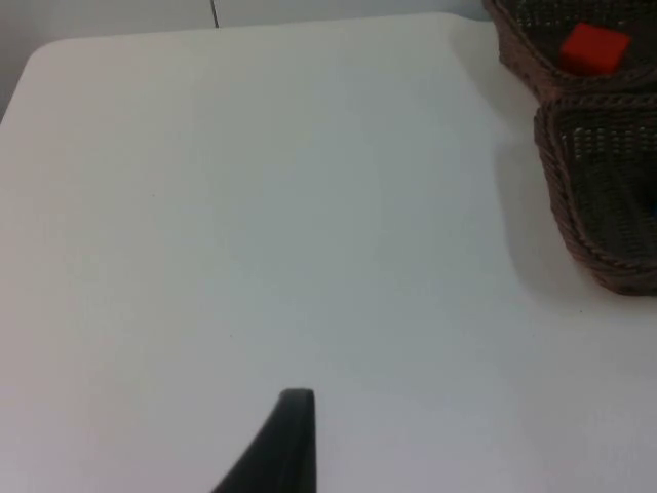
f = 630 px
What's the camera's distance to the spot at 156,145, in mm? Answer: 617 millimetres.
What's the camera's distance to the spot at 602,150, in mm? Answer: 547 millimetres.
What's the camera's distance to the spot at 401,113, in mm? Answer: 633 millimetres.
What's the camera's distance to the spot at 247,140, in mm? Answer: 616 millimetres.
What's the camera's distance to the spot at 365,441, in mm? Answer: 414 millimetres.
What's the camera's distance to the spot at 346,193, in mm? Answer: 563 millimetres.
